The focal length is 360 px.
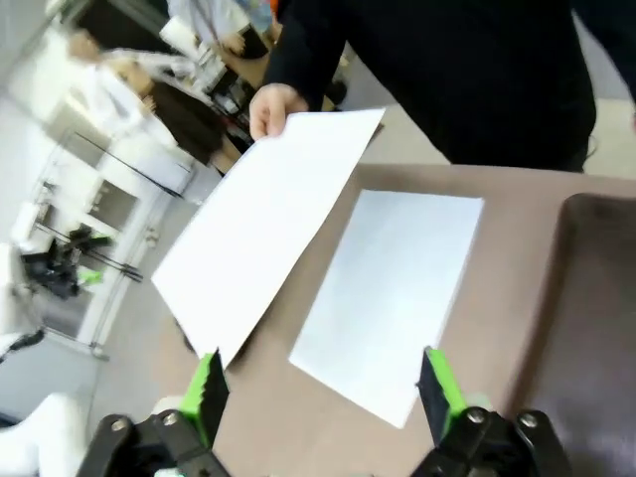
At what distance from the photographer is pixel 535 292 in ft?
1.061

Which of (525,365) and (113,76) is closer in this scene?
(525,365)

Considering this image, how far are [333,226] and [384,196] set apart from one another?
10.4 cm

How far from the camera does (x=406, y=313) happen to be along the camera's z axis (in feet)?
1.417

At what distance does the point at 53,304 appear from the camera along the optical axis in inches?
125.82

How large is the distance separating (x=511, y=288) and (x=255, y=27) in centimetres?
177.1

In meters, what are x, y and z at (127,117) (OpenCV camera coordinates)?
(-1.065, -0.774, 1.834)

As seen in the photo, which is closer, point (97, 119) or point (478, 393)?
point (478, 393)

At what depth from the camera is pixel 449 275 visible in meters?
0.410

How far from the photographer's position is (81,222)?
3.329m

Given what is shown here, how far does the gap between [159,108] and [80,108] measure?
81.90 inches

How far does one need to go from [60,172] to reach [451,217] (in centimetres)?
394.8

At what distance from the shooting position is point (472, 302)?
0.374 meters

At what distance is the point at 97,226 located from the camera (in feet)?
11.282

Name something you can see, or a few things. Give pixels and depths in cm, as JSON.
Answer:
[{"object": "held sheet", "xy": [259, 220], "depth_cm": 41.0}, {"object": "flat sheet", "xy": [393, 288], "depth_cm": 46.4}]

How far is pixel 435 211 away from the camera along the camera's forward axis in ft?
1.527

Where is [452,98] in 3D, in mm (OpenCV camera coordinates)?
(207, -220, 468)
